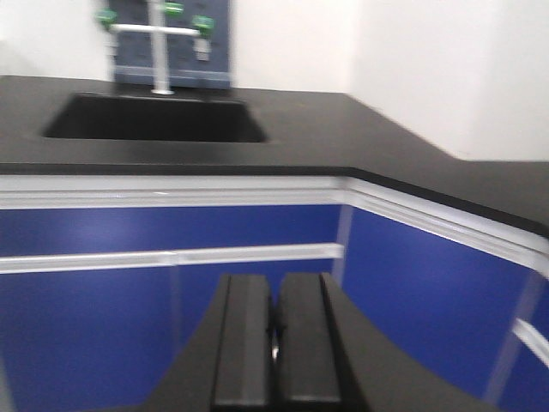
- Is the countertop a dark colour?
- Yes, it's dark.
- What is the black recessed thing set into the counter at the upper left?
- A sink
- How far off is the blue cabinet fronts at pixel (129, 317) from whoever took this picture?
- 93.4 centimeters.
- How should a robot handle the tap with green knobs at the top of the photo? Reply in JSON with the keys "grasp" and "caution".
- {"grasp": "Hold one green knob and turn it gently", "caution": "Don't pull on the white pipe or force the knob, and keep the gripper clear of any water"}
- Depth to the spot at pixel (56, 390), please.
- 98.3 centimeters.
